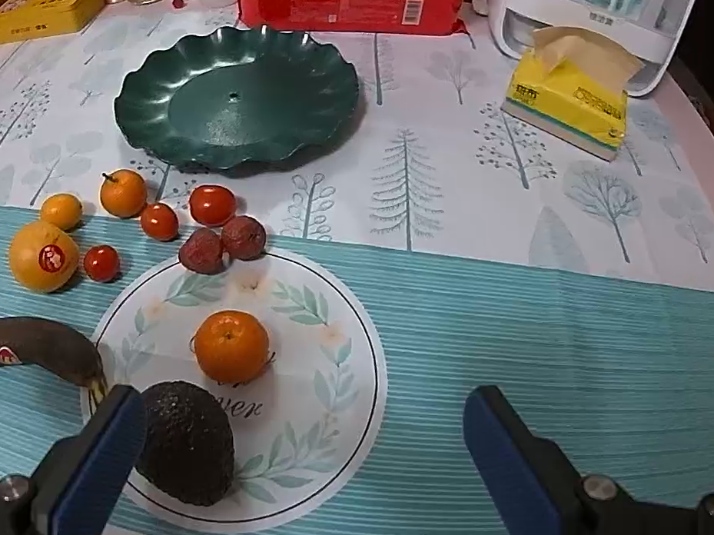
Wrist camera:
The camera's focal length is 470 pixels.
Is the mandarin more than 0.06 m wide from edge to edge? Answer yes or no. No
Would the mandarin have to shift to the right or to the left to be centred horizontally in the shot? right
